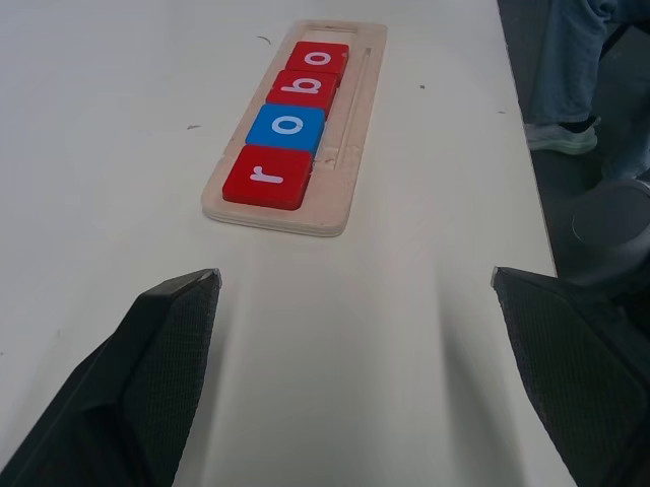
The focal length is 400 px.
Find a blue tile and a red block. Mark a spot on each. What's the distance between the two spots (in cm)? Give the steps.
Blue tile: pixel (280, 126), depth ~ 19.5 cm
Red block: pixel (269, 177), depth ~ 17.6 cm
Difference in the image plane ~ 2.8 cm
Depth difference = 19.5 - 17.6 = 1.9 cm
Distance = sqrt(difference in the image plane**2 + depth difference**2) = sqrt(2.8**2 + 1.9**2) = 3.4 cm
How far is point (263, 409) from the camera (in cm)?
12.8
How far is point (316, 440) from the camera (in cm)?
12.3
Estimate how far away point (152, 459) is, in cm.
6.6
